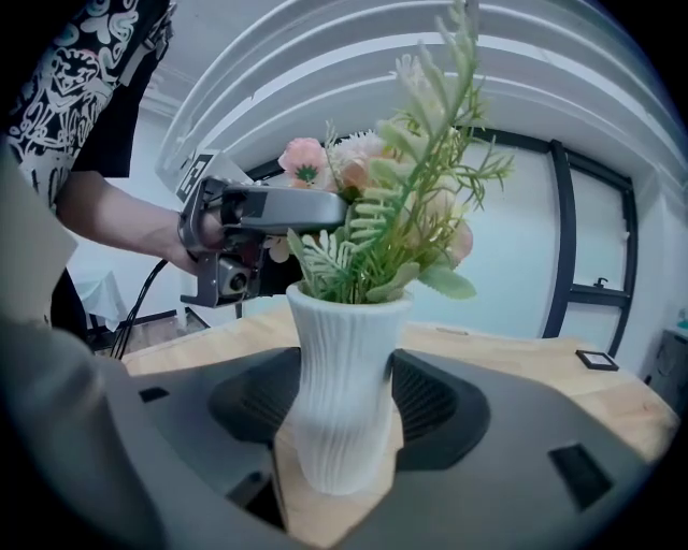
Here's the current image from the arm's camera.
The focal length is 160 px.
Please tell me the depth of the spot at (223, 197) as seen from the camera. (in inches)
4.4 in, roughly.
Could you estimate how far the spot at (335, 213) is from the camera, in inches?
Roughly 4.0 in.
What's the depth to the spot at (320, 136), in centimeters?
Depth: 94.8 cm.
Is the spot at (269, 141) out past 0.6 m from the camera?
yes
